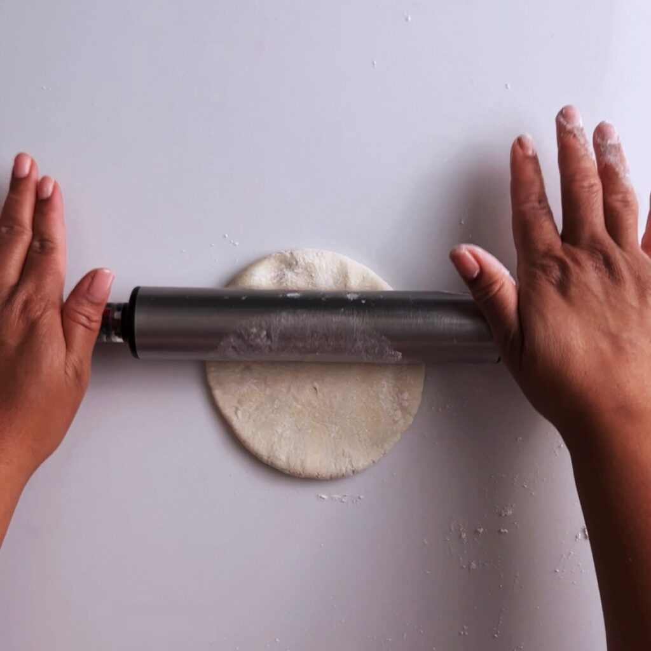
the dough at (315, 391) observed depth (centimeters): 57.2
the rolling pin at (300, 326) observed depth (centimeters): 54.4
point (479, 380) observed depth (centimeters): 58.6
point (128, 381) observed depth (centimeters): 58.0
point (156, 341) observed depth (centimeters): 54.6
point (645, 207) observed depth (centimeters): 59.6
